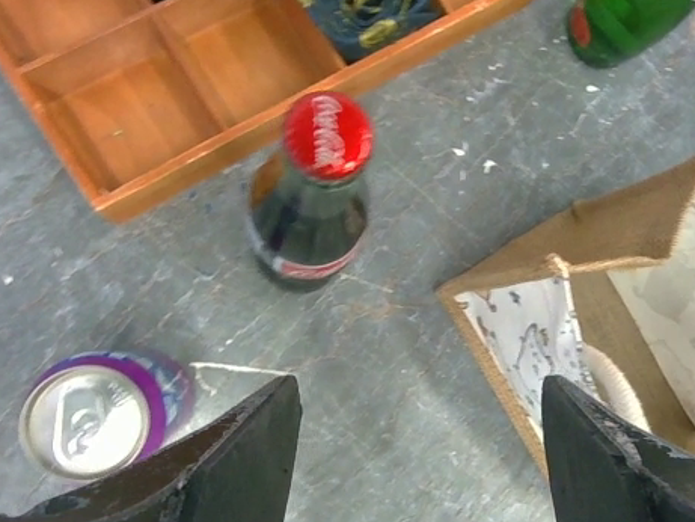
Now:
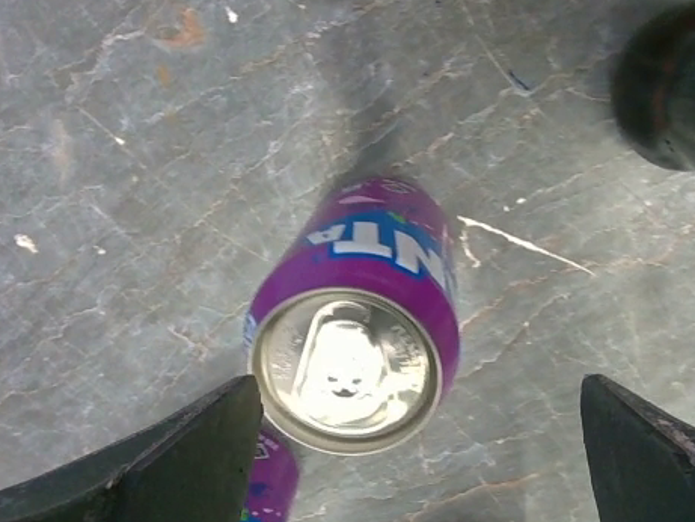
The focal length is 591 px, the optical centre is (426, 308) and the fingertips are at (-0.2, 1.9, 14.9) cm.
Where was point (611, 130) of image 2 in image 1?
[268, 285]
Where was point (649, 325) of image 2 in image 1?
[346, 399]
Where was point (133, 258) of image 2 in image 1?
out of view
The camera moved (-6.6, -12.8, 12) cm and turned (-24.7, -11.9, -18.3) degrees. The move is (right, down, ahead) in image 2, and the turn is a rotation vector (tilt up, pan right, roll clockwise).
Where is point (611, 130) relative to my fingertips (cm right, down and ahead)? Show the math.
In image 1: (268, 285)
Lens distortion: small
Corrected for the turn = (268, 285) rotated by (24.7, 11.9, 18.3) degrees = (442, -19)
Shift in x = 442 - 611 = -169 px
Pixels from centre = 442 - 426 = 16 px
Depth = (focal length * move right - pixels from centre * move ahead) / shift = (591 * (-6.6) - 16 * 12) / (-169) = (-3900.6 - 192) / (-169) = -4092.6 / (-169) = 24.2 cm
Right of the camera = (x - centre x) * depth / focal length = (611 - 426) * 24.2 / 591 = 7.6 cm
Down from the camera = (y - centre y) * depth / focal length = (130 - 308) * 24.2 / 591 = -7.3 cm
From the fingertips = (right, down, depth) - fingertips = (7.6, -7.3, 24.2) - (-0.2, 1.9, 14.9) = (7.8, -9.2, 9.3) cm
Is that point where the fingertips would close? no
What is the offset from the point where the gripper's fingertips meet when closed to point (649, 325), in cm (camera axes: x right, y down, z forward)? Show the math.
In image 1: (346, 399)
Lens distortion: small
Corrected for the turn = (346, 399) rotated by (24.7, 11.9, 18.3) degrees = (485, 132)
Shift in y = 132 - 325 = -193 px
Pixels from centre = 132 - 308 = -176 px
Depth = (focal length * move down - pixels from centre * move ahead) / shift = (591 * (-12.8) - (-176) * 12) / (-193) = (-7564.8 - (-2112)) / (-193) = -5452.8 / (-193) = 28.3 cm
Right of the camera = (x - centre x) * depth / focal length = (649 - 426) * 28.3 / 591 = 10.7 cm
Down from the camera = (y - centre y) * depth / focal length = (325 - 308) * 28.3 / 591 = 0.8 cm
From the fingertips = (right, down, depth) - fingertips = (10.7, 0.8, 28.3) - (-0.2, 1.9, 14.9) = (10.9, -1.1, 13.4) cm
Is that point where the fingertips would close? no
